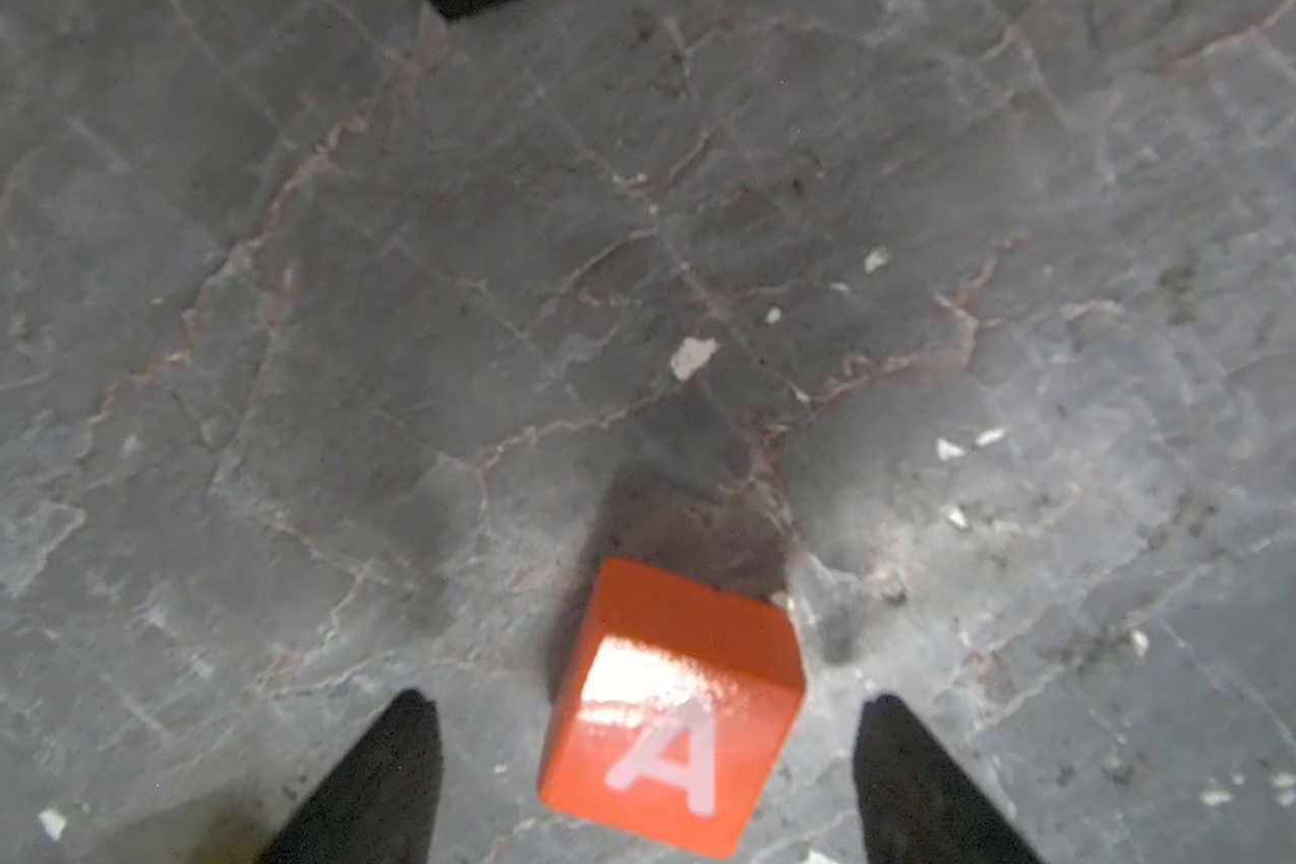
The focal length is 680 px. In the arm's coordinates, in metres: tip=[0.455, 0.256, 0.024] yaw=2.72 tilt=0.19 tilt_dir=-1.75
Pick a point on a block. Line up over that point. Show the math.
Block: at (670, 716)
Where the gripper would land: (661, 722)
Error right in the picture ≈ 0.002 m
Error up in the picture ≈ 0.004 m
Picture right, in the arm's axes = (cos(yaw), sin(yaw)) = (cos(2.72), sin(2.72)) = (-0.912, 0.409)
Picture up, in the arm's axes = (-sin(yaw), cos(yaw)) = (-0.409, -0.912)
Move = error right × picture right + error up × picture up = 0.002 × (-0.912, 0.409) + 0.004 × (-0.409, -0.912) = (-0.003, -0.003) m
New position = tip + move = (0.455, 0.256) + (-0.003, -0.003) = (0.452, 0.253) m
Length of the move = √((-0.003)² + (-0.003)²) = 0.004 m
Already lined up (within 0.02 m)? 0.004 < 0.02, so yes
